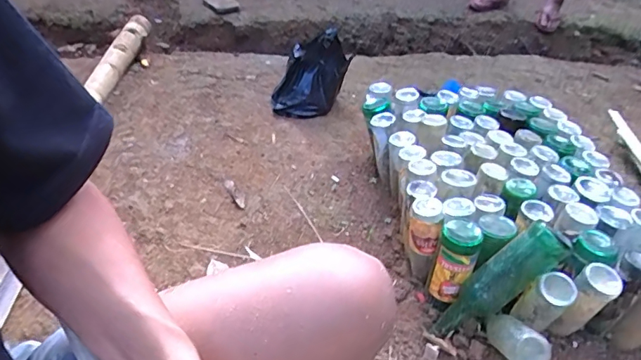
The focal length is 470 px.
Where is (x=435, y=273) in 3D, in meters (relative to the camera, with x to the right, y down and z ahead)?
(0.208, 0.170, 0.852)

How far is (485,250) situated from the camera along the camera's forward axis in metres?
0.82

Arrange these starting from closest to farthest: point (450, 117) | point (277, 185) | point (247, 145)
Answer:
point (450, 117) → point (277, 185) → point (247, 145)

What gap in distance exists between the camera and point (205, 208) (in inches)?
44.92

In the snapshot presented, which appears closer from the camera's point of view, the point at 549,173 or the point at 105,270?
the point at 105,270

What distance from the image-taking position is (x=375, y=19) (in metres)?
2.56

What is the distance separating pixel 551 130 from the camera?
3.634ft

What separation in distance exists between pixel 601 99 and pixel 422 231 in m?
1.24

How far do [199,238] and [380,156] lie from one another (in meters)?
0.47

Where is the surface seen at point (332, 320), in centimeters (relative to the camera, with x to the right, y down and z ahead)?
(1.0, 11.2, 37.5)

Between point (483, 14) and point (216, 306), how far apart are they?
8.702ft

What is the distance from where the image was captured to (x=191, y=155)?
1297 mm

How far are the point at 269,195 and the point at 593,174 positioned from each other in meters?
0.73

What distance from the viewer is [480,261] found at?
2.712 feet

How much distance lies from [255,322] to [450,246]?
528 mm

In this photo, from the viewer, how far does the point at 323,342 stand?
38.0cm

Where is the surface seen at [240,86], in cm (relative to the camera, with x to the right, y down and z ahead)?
(-27.6, -32.3, 163.0)

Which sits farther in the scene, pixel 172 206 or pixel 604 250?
pixel 172 206

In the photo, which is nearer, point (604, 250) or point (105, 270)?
point (105, 270)

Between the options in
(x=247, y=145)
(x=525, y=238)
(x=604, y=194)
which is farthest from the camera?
(x=247, y=145)

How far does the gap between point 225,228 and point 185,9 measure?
67.17 inches

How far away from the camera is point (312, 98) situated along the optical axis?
1.49m

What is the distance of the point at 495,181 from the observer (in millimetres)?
947
